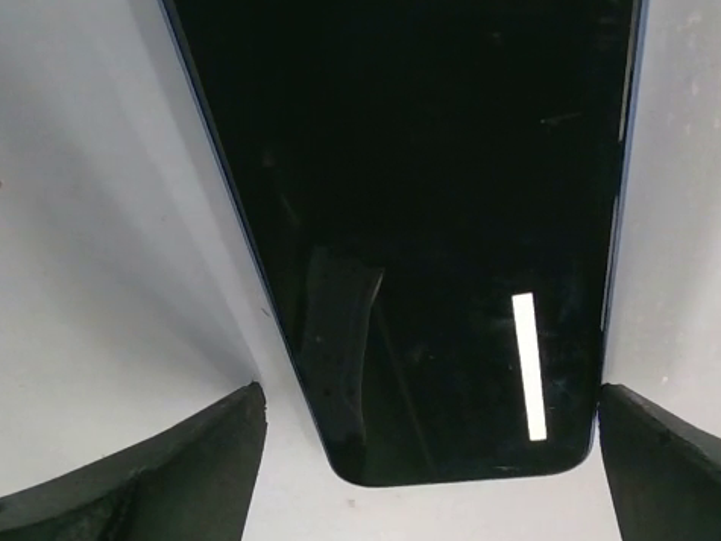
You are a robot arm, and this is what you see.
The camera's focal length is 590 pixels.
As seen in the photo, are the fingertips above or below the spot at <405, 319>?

below

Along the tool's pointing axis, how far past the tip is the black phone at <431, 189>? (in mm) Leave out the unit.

8

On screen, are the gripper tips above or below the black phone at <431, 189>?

below

